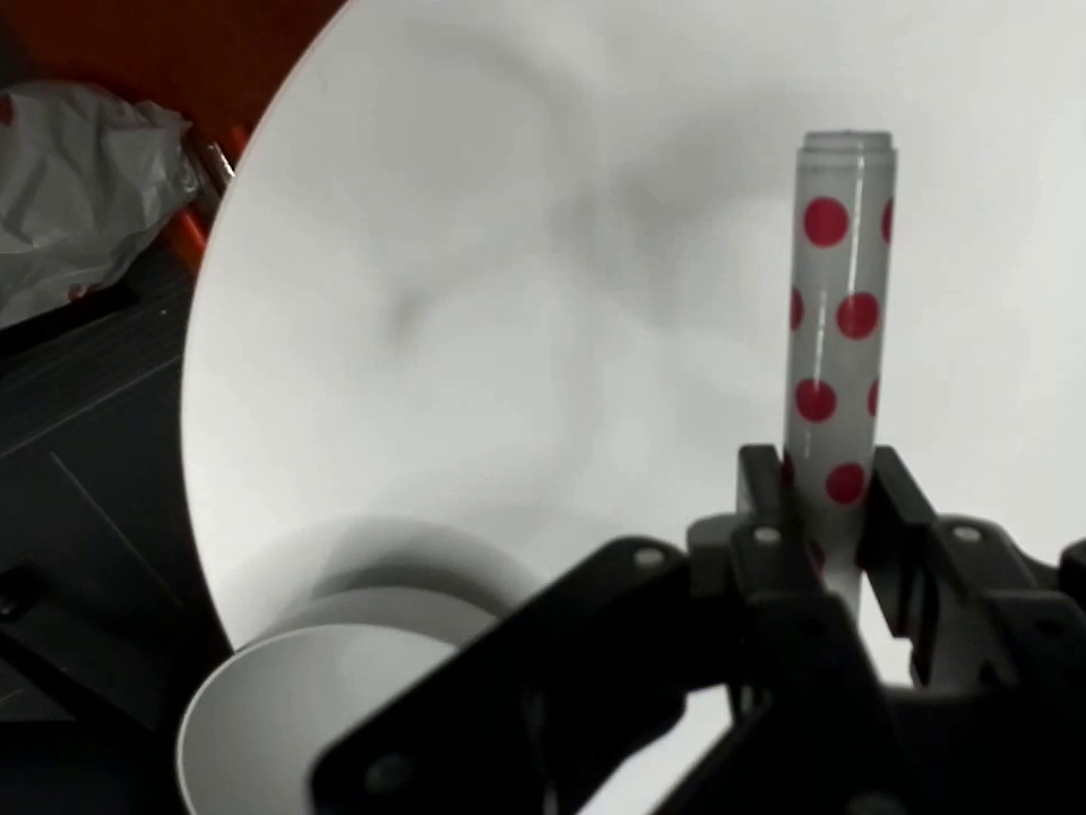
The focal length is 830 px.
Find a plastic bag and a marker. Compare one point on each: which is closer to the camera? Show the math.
Plastic bag: at (46, 215), depth ≈ 86.4 cm
Marker: at (836, 340), depth ≈ 13.8 cm
Comparison: 13.8 < 86.4
Closer: marker
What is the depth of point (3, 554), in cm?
125.0
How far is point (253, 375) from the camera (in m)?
0.357
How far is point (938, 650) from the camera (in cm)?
12.0
